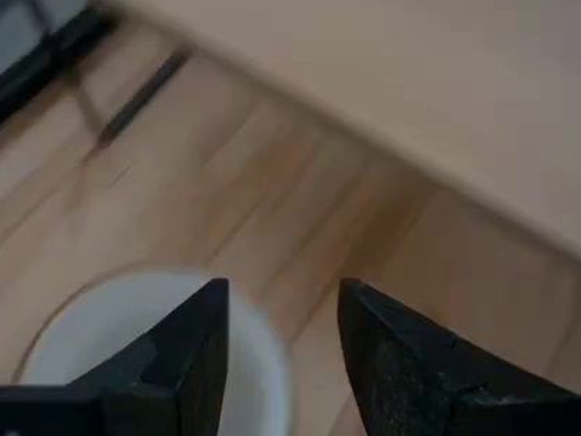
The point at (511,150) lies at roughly 17 centimeters from the camera.
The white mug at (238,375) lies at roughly 25 centimeters from the camera.
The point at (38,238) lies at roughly 26 centimeters from the camera.
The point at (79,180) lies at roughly 28 centimeters from the camera.
